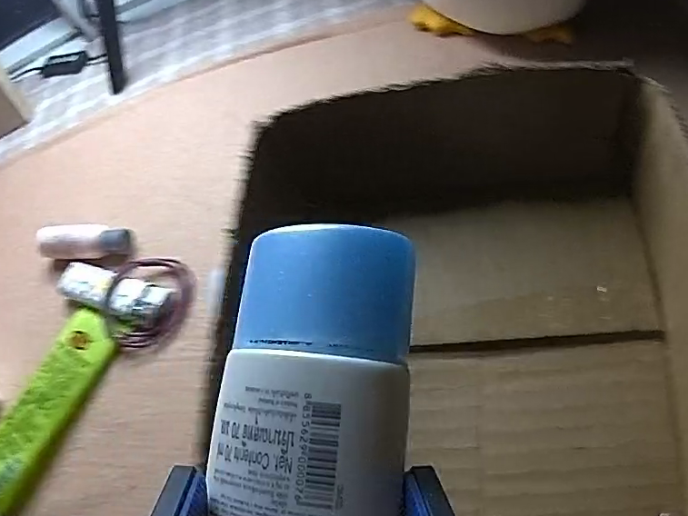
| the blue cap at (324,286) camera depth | 11.4 cm |
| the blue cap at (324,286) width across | 3.7 cm |
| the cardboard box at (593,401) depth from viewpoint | 18.9 cm |
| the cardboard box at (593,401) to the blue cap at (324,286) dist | 13.4 cm |
